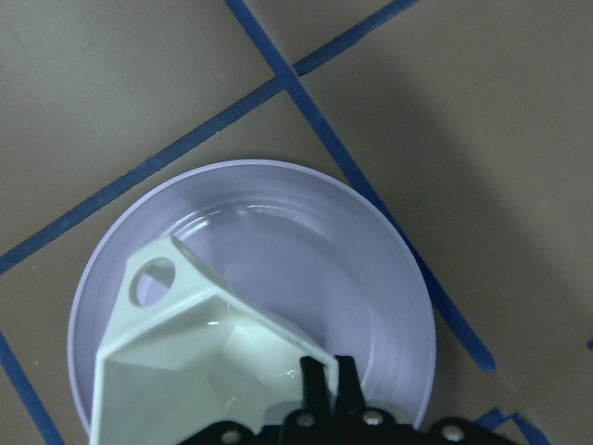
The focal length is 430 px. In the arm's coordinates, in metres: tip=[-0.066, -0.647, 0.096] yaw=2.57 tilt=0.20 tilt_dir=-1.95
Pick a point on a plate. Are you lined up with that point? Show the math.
Plate: pixel (303, 249)
Going straight down, the gripper lands at: (326, 337)
Gap right in the picture ≈ -0.013 m
Gap up in the picture ≈ 0.051 m
Picture right, in the arm's axes = (cos(yaw), sin(yaw)) = (cos(2.57), sin(2.57)) = (-0.841, 0.541)
Picture up, in the arm's axes = (-sin(yaw), cos(yaw)) = (-0.541, -0.841)
Move = gap right · picture right + gap up · picture up = -0.013 · (-0.841, 0.541) + 0.051 · (-0.541, -0.841) = (-0.017, -0.050) m
Goal = tip + move = (-0.066, -0.647) + (-0.017, -0.050) = (-0.083, -0.697) m
Length of the move = √((-0.017)² + (-0.050)²) = 0.053 m
Lined up (within 0.02 m)? 0.053 ≥ 0.02, so no
